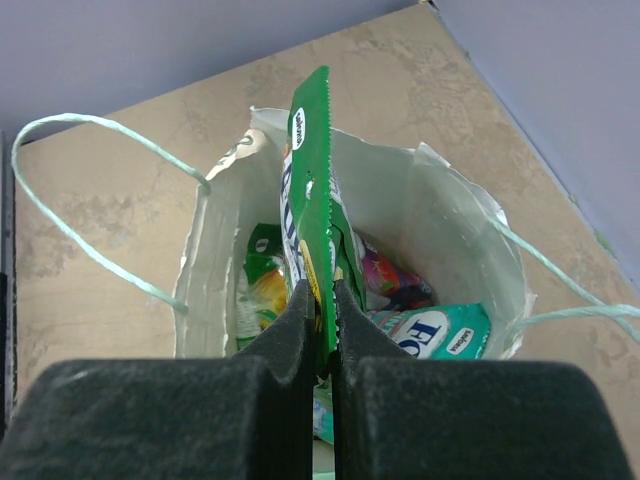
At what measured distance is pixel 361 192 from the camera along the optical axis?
0.28m

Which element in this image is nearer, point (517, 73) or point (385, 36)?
point (517, 73)

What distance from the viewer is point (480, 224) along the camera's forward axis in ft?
0.74

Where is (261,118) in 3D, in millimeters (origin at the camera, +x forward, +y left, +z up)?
(258, 43, 84)

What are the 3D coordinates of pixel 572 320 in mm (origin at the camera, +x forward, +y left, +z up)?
(420, -266, -81)

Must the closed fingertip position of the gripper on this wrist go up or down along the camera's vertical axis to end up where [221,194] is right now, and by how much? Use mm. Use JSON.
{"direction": "up", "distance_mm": 48}

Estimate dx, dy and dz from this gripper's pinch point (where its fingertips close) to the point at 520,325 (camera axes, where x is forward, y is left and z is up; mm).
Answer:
(41, -96, -23)

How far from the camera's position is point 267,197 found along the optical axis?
30.6cm

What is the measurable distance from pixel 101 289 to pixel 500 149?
55.3cm

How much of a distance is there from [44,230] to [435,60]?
0.62m

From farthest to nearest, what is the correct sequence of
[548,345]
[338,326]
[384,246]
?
[548,345] → [384,246] → [338,326]

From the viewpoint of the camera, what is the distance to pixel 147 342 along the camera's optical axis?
1.539 feet

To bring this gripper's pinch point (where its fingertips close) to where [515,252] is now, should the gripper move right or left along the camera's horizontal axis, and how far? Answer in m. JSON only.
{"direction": "right", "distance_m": 0.100}

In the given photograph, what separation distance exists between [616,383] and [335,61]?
556mm

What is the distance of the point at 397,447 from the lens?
3.0 centimetres

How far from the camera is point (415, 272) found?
34.8cm

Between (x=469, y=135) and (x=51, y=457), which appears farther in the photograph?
(x=469, y=135)

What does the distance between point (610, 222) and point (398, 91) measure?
0.32m

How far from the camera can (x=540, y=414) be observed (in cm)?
3.1

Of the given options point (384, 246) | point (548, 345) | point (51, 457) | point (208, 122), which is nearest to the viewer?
point (51, 457)

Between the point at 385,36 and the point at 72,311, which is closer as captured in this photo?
the point at 72,311

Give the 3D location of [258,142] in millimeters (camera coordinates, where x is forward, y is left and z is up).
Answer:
(265, 46, 69)

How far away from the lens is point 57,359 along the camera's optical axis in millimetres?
475

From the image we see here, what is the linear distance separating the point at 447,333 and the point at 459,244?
0.06 meters

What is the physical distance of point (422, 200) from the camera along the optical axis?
262 mm

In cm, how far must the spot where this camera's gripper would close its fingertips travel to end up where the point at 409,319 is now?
14.4

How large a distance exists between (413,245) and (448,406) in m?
0.31
